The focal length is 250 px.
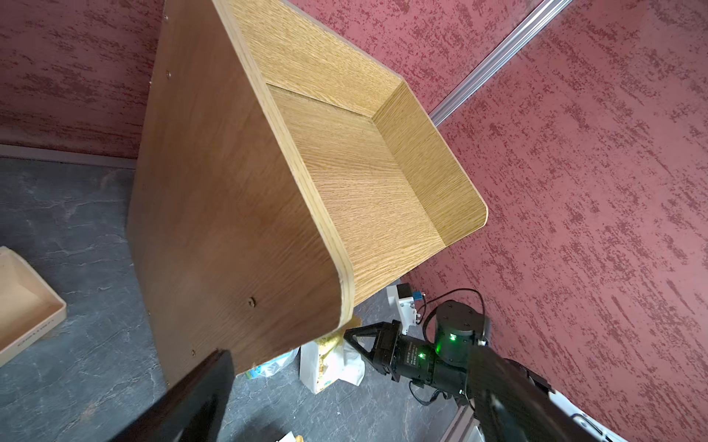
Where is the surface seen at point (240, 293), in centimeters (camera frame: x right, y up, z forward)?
(-7.6, -4.8, 17.1)

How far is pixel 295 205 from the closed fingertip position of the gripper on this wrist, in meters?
0.07

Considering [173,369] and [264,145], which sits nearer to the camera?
[264,145]

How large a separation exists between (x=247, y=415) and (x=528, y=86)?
90.5 centimetres

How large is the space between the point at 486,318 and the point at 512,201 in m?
0.44

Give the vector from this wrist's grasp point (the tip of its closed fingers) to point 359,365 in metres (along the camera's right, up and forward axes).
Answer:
(0.015, -0.213, 0.381)

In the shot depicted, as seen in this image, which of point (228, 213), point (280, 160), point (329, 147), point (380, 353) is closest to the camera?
point (280, 160)

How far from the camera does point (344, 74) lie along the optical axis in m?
0.33

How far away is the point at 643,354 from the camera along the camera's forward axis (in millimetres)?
519

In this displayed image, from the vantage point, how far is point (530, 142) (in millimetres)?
639

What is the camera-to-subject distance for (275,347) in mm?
151

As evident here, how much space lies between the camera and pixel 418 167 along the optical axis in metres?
0.39

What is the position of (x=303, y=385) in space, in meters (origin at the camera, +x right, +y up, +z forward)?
(-0.091, -0.293, 0.467)

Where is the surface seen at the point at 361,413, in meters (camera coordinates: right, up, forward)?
(0.020, -0.378, 0.514)

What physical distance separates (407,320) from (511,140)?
544mm

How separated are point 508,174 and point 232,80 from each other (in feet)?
2.38

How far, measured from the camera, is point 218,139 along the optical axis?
0.544 feet

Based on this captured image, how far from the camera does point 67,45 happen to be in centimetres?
31.3

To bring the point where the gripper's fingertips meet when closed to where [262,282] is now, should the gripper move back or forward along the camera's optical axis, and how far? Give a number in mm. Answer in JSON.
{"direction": "forward", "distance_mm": 56}

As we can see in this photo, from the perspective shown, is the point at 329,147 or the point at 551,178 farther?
the point at 551,178

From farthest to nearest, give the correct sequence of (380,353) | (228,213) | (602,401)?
(602,401) → (380,353) → (228,213)

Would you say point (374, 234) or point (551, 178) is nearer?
point (374, 234)

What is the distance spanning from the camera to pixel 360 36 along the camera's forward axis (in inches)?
18.20

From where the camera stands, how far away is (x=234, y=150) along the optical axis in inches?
6.05

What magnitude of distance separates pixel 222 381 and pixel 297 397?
0.44 metres

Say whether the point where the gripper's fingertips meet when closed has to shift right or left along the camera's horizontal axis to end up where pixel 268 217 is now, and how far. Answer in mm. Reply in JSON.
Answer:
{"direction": "left", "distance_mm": 47}

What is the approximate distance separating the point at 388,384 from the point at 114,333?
53.5cm
